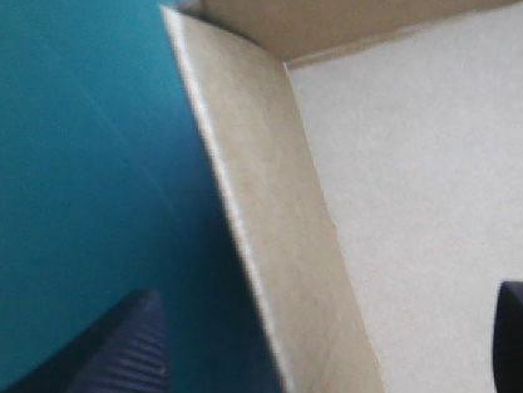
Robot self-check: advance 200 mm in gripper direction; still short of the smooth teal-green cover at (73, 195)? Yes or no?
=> No.
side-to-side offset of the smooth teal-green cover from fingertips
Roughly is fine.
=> The horizontal offset in the image from the tool tip to the smooth teal-green cover is 95 mm left.
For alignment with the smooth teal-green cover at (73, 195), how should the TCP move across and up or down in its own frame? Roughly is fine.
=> Aligning the claw with the smooth teal-green cover at (73, 195) in the gripper frame takes 95 mm left and 21 mm down.
